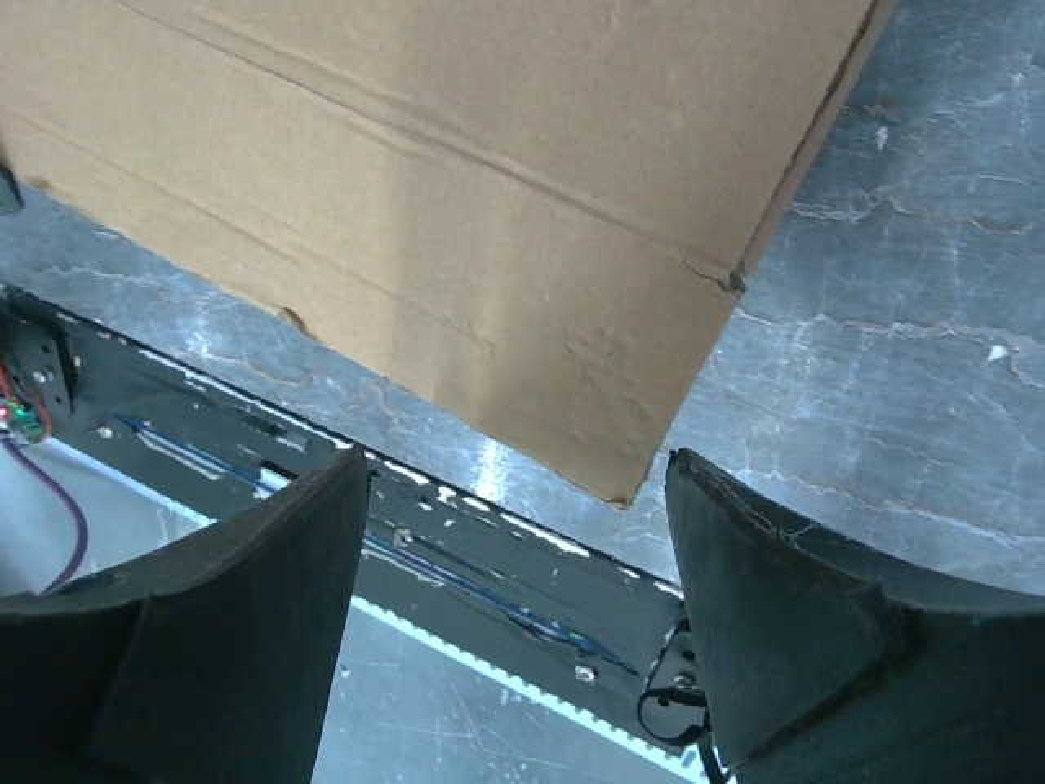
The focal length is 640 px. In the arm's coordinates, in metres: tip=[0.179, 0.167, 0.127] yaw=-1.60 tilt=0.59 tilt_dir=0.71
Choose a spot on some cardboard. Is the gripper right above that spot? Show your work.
Cardboard: pixel (513, 203)
Where the gripper would land: (522, 456)
Offset right in the picture ~ -0.004 m
Offset up in the picture ~ 0.058 m
Picture right, in the arm's axes = (cos(yaw), sin(yaw)) = (cos(-1.60), sin(-1.60)) = (-0.029, -1.000)
Picture up, in the arm's axes = (-sin(yaw), cos(yaw)) = (1.000, -0.029)
Move = offset right * picture right + offset up * picture up = -0.004 * (-0.029, -1.000) + 0.058 * (1.000, -0.029) = (0.058, 0.002) m
New position = tip + move = (0.179, 0.167) + (0.058, 0.002) = (0.237, 0.169) m
Length of the move = sqrt(0.058**2 + 0.002**2) = 0.058 m
Lined up (within 0.02 m)? 0.058 >= 0.02, so no
